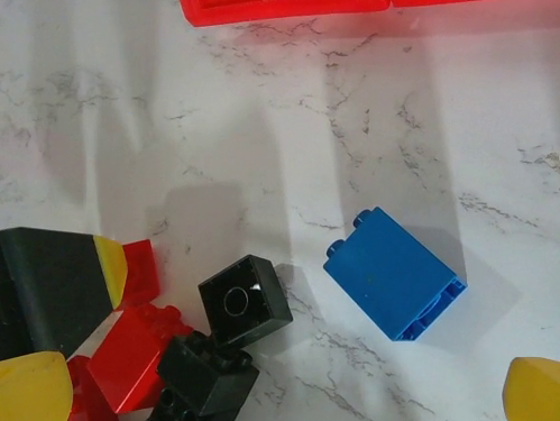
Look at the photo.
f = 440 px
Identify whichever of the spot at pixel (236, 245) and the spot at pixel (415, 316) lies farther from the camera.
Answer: The spot at pixel (236, 245)
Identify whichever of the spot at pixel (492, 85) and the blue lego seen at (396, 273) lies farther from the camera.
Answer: The spot at pixel (492, 85)
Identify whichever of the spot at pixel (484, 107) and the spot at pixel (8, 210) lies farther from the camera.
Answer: The spot at pixel (8, 210)
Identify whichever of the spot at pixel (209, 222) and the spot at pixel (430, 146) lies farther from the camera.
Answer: The spot at pixel (209, 222)
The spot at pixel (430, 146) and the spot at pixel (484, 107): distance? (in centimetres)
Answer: 2.7 centimeters
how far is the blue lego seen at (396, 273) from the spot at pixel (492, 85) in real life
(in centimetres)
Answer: 9.6 centimeters
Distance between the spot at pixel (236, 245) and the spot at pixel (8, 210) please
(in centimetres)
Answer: 22.4 centimeters
